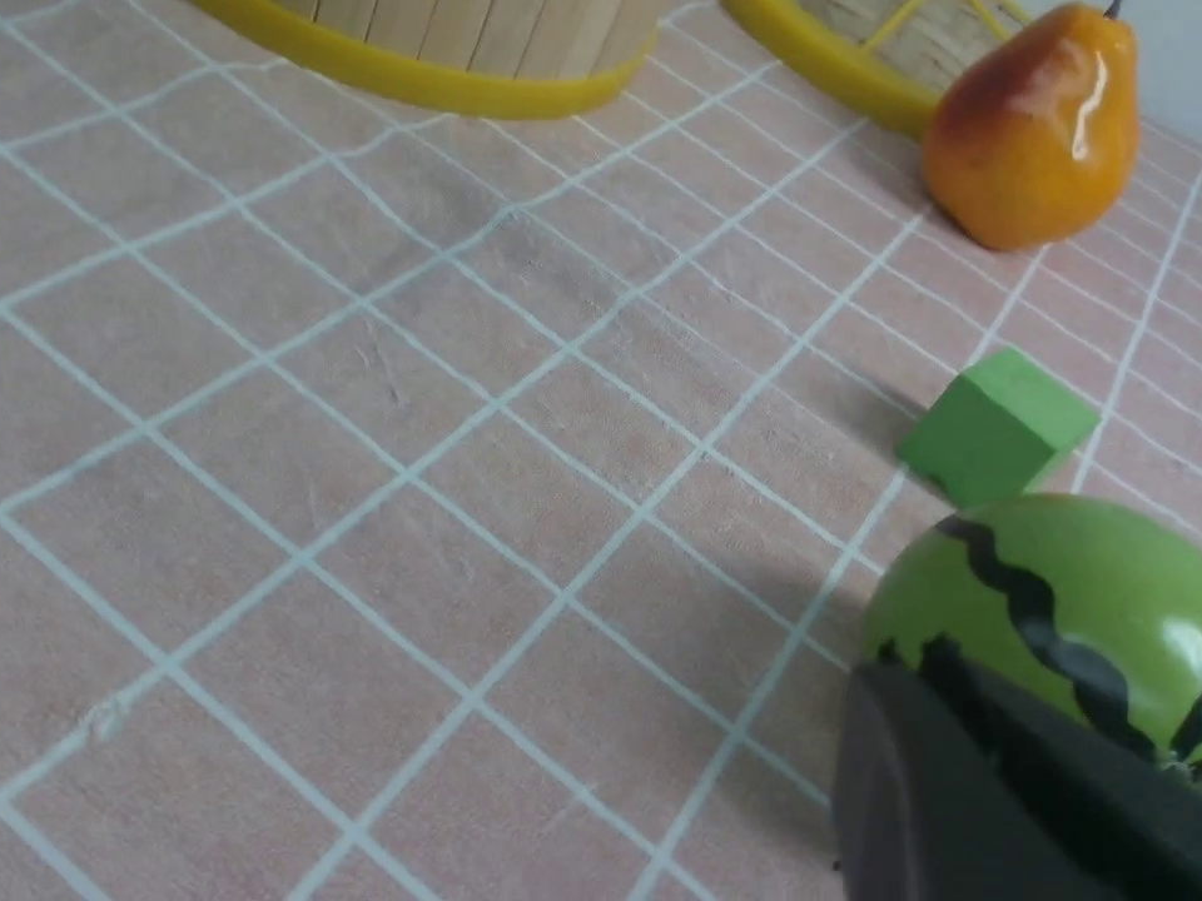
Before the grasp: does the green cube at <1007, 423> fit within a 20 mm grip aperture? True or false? false
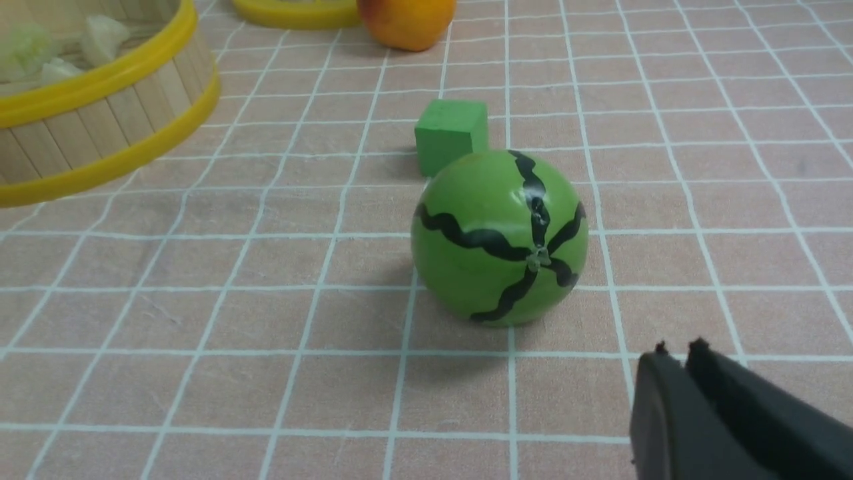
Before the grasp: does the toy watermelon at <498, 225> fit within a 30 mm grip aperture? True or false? false
